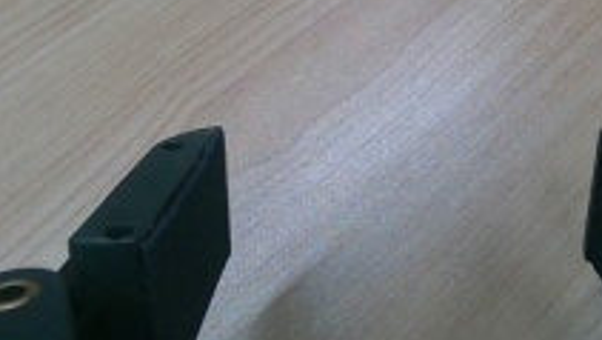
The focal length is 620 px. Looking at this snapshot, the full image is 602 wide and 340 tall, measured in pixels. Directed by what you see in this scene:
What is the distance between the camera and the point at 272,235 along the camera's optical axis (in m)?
0.126

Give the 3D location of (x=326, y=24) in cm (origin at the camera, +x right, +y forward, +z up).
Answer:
(0.6, 15.0, 3.6)

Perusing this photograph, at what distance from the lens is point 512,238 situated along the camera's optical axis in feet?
0.389

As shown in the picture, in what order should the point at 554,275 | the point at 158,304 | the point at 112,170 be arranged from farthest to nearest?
1. the point at 112,170
2. the point at 554,275
3. the point at 158,304

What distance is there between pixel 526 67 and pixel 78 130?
0.337ft

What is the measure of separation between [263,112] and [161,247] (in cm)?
7.1

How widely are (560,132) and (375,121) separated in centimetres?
4.0

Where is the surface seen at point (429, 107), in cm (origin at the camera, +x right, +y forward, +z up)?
(2.9, 13.5, 1.4)

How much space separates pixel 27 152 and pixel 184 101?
0.036 meters

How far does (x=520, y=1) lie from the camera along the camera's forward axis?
145 mm

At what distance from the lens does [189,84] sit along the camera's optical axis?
147mm

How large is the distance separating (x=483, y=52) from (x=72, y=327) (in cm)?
10.8

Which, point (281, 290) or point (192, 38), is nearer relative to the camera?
point (281, 290)

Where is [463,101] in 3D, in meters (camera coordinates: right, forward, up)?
(0.036, 0.134, 0.015)

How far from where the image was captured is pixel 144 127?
14.3 centimetres

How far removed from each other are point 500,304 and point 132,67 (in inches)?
3.92

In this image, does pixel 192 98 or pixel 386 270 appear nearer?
pixel 386 270

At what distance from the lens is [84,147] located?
0.467 feet

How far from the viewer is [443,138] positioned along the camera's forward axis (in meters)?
0.131

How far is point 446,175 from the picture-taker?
0.127 m

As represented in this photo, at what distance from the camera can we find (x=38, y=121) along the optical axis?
0.147m

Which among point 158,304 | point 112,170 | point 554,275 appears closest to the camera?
point 158,304

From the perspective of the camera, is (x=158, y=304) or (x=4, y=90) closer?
(x=158, y=304)
